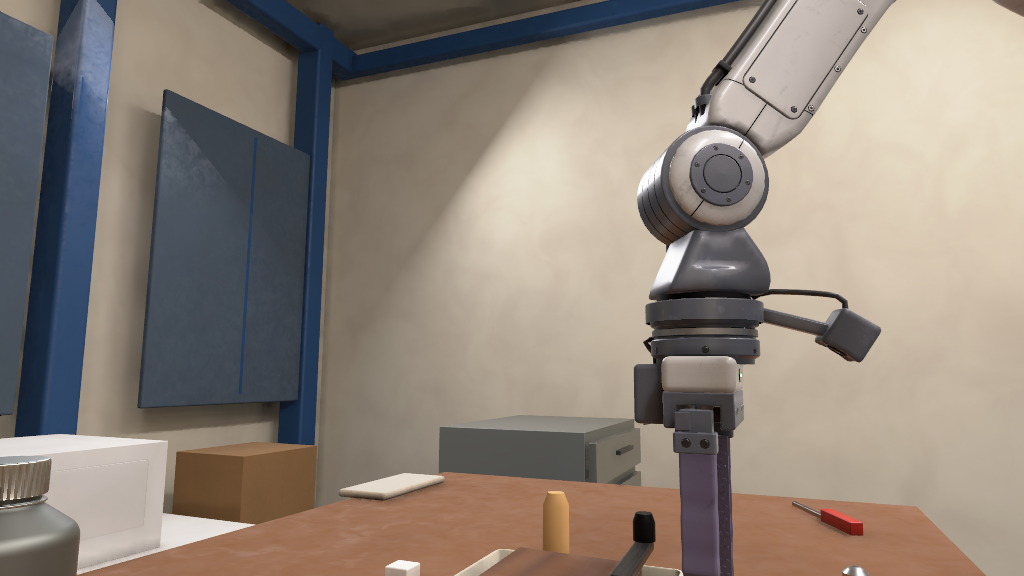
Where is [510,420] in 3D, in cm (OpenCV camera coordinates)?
(-0.7, 60.4, 295.8)

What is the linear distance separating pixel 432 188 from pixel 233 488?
6.978ft

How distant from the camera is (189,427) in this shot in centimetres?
327.1

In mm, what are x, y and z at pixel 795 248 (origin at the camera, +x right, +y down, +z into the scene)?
(1402, -195, 3210)

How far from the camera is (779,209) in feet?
10.699

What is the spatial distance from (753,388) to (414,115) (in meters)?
2.625

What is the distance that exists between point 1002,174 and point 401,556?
3.241 metres

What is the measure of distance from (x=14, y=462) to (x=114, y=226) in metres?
2.975

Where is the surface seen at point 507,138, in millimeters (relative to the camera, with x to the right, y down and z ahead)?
(-27, -900, 3908)

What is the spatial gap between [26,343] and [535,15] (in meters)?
3.099

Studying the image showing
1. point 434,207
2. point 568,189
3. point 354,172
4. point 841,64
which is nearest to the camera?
point 841,64

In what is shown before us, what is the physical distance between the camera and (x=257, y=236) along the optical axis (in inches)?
136.14

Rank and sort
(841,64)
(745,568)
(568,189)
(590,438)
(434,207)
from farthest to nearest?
(434,207) > (568,189) > (590,438) > (745,568) > (841,64)

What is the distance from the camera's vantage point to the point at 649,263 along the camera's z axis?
3.481m

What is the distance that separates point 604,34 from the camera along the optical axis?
3749 mm

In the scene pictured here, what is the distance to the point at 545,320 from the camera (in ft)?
12.039

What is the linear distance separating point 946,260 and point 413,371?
9.316 feet

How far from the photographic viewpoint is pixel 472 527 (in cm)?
101.8

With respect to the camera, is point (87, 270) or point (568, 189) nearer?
point (87, 270)

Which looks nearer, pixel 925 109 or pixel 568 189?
pixel 925 109

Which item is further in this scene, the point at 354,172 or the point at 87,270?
the point at 354,172

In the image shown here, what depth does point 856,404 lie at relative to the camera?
3.023 meters

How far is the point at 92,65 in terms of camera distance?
8.620 feet
